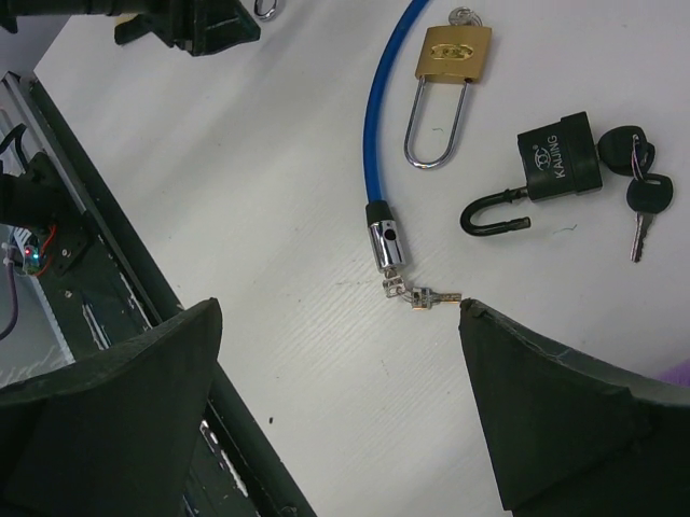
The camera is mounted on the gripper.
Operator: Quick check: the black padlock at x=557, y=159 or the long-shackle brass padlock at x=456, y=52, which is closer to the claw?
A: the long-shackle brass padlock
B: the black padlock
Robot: B
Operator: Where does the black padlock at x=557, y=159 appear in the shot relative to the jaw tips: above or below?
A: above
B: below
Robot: A
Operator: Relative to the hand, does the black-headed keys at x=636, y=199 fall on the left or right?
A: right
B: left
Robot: A
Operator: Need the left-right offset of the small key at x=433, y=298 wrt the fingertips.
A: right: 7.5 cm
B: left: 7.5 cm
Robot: A
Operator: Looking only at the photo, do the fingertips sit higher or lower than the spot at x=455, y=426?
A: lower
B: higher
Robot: B
